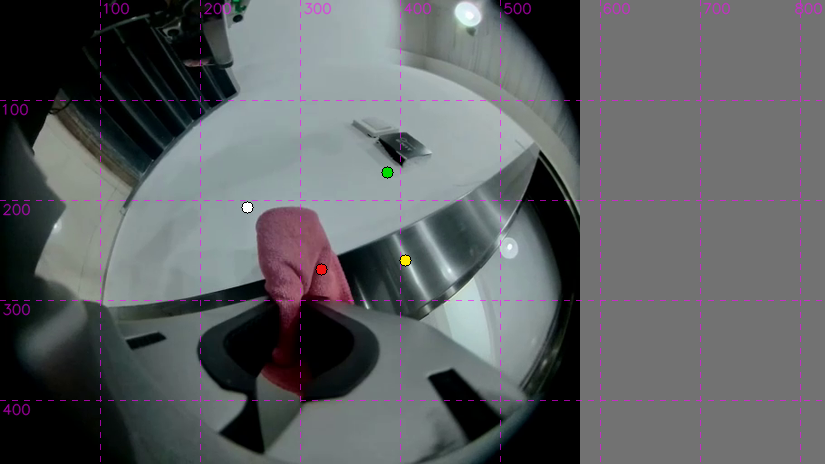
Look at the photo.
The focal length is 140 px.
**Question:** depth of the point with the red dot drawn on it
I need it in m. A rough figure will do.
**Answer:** 0.11 m

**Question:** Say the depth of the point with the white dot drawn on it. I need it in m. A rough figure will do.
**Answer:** 0.25 m

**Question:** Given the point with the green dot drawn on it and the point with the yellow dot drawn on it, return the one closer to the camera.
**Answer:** the point with the yellow dot drawn on it

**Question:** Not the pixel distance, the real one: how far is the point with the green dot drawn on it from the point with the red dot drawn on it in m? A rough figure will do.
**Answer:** 0.22 m

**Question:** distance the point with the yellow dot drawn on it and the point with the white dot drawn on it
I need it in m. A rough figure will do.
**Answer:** 0.25 m

